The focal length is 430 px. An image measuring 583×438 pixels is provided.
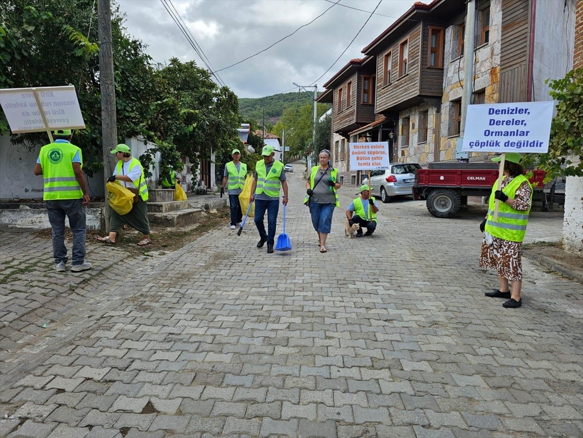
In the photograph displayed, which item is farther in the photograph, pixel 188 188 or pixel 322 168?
pixel 188 188

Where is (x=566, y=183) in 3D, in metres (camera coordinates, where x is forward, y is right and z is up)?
(7.39, 4.74, 0.61)

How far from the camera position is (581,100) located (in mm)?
5547

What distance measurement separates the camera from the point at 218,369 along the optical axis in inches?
127

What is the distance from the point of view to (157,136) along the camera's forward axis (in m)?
11.7

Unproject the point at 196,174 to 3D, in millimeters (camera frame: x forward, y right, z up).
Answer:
(18125, -4042, 1862)

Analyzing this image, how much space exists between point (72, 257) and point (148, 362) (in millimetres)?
3090

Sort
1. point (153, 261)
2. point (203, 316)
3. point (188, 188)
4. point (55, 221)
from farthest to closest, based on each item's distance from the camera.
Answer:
point (188, 188)
point (153, 261)
point (55, 221)
point (203, 316)

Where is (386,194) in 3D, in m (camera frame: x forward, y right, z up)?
(18.14, 4.02, 1.02)

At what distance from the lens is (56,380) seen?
3.07 meters

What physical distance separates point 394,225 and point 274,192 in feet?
16.9

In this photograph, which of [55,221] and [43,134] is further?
[43,134]

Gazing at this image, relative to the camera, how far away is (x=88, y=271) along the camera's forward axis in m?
5.64

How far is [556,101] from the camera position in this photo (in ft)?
46.9

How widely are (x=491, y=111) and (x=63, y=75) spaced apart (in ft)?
24.4

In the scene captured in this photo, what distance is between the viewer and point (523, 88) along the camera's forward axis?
571 inches

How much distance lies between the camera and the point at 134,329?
13.2ft

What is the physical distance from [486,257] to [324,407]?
3.40 meters

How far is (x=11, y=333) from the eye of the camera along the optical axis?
3912mm

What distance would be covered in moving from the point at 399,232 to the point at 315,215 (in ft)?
10.5

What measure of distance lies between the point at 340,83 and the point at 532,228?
23.4 meters

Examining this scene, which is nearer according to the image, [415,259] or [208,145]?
[415,259]

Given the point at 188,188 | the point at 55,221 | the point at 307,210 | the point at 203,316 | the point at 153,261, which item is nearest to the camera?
the point at 203,316
